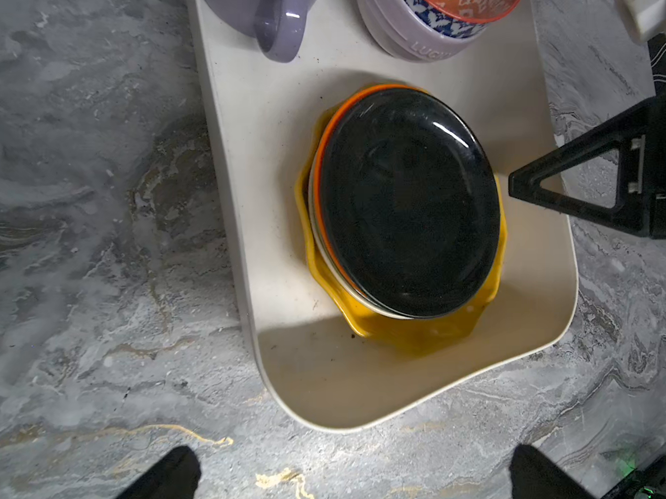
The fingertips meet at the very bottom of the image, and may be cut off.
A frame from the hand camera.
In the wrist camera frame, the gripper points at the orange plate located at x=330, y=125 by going up.
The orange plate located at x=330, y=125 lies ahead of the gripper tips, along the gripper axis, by 16.7 centimeters.
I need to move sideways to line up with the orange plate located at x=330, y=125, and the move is 1.4 centimeters left.
